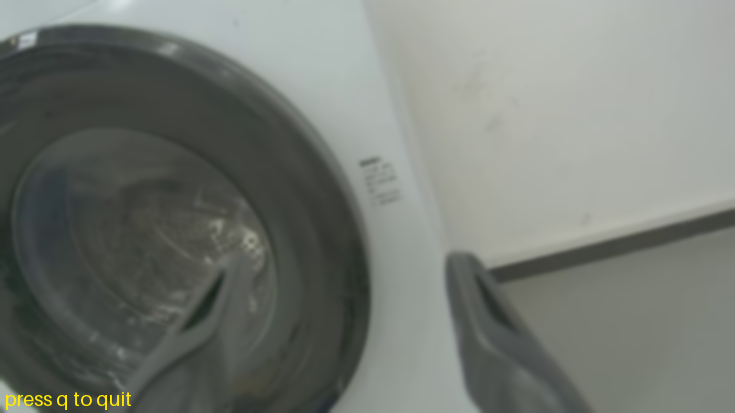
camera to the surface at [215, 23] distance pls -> I'd say 0.421 m.
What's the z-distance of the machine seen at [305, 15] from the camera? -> 0.414 m.
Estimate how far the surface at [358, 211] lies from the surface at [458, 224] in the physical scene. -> 0.692 m or so.
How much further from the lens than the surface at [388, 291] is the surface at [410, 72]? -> About 0.502 m.
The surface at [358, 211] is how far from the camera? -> Roughly 0.456 m from the viewpoint.
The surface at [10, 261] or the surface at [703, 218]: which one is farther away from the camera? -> The surface at [703, 218].
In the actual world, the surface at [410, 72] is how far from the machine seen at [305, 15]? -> About 0.612 m.
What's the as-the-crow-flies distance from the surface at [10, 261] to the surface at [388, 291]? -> Just about 0.420 m.
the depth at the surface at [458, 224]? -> Around 1.114 m.
